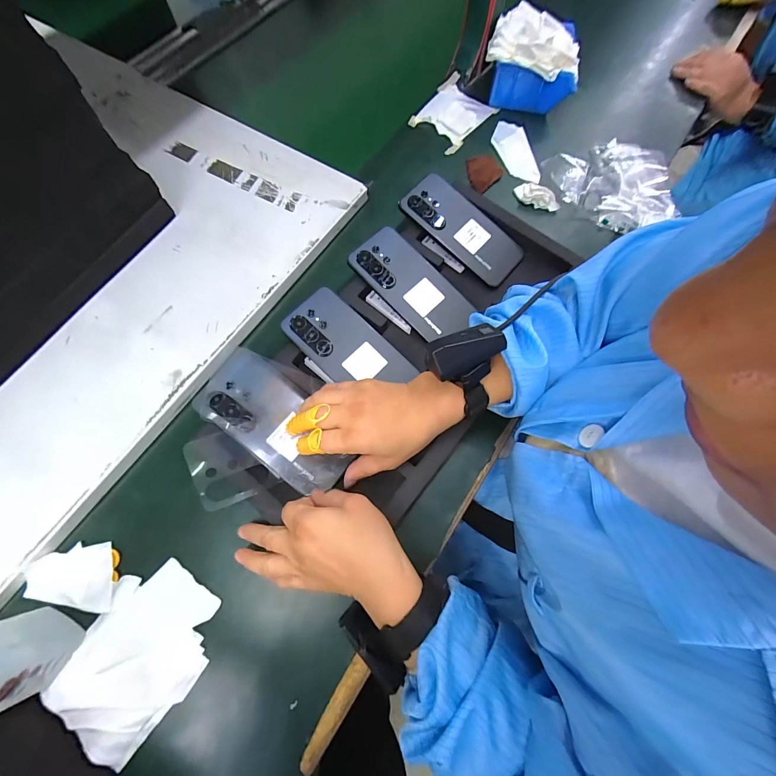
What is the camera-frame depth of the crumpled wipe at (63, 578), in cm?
34.3
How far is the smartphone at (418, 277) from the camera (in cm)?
43.0
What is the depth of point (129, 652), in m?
0.320
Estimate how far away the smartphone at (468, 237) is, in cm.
46.5
